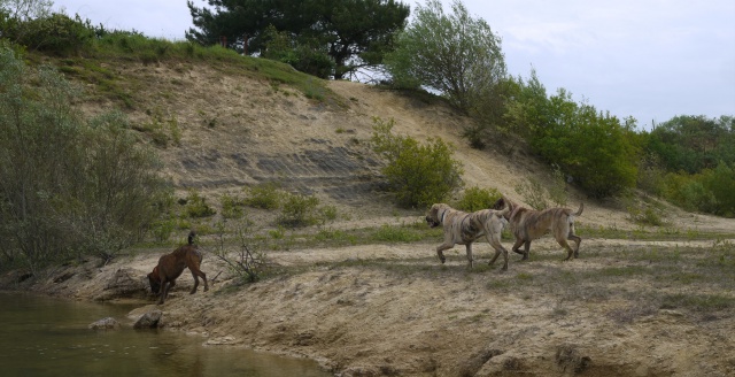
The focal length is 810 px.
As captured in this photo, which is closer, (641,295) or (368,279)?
(641,295)

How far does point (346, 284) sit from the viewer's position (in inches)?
490

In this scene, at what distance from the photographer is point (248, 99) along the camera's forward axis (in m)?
37.3

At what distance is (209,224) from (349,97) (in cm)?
1778

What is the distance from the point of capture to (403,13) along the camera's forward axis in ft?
168

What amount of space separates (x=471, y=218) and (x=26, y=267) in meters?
12.5

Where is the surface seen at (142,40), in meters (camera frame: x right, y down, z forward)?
(-10.62, -6.98, 38.28)

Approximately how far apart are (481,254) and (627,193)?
81.7ft

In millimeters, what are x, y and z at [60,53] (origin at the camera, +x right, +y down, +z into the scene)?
(-13030, -5724, 34312)

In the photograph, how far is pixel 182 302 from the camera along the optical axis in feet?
47.2

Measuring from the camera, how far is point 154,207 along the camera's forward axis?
76.8 ft

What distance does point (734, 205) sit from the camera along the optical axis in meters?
41.8

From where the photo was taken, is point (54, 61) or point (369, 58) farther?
point (369, 58)

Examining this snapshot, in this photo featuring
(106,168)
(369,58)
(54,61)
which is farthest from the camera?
(369,58)

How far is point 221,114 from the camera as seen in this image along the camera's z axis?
35.0 metres

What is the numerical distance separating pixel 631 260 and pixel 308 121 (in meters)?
25.7

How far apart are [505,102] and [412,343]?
3217 centimetres

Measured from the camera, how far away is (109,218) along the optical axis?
797 inches

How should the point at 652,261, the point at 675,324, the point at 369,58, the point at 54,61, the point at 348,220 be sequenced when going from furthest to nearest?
the point at 369,58 > the point at 54,61 > the point at 348,220 > the point at 652,261 > the point at 675,324

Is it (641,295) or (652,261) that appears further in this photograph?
(652,261)

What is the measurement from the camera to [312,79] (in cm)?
4278

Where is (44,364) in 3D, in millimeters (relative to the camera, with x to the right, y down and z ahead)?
(-4184, 2281, 10469)

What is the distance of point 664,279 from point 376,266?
4.72 meters
